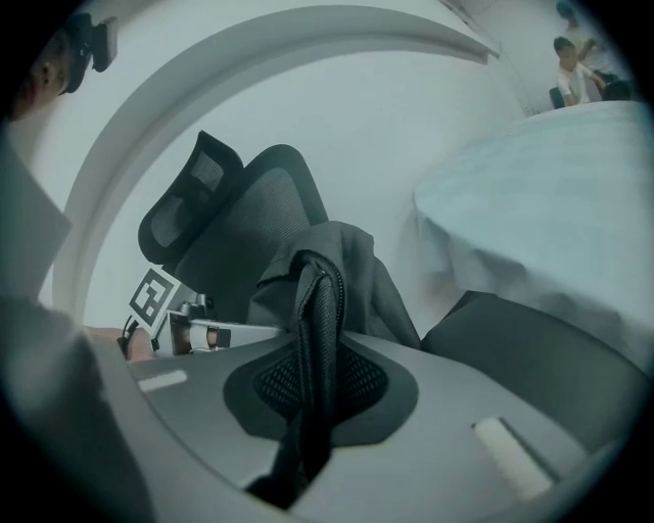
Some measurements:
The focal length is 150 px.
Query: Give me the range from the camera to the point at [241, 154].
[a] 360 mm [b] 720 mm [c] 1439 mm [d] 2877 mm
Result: [a] 360 mm
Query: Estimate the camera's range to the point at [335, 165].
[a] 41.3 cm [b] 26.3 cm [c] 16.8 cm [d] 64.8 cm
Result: [a] 41.3 cm
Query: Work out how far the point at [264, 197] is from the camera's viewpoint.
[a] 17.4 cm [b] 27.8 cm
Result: [b] 27.8 cm
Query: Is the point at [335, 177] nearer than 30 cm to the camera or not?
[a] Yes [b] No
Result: [b] No
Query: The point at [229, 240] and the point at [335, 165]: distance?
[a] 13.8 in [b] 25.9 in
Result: [a] 13.8 in
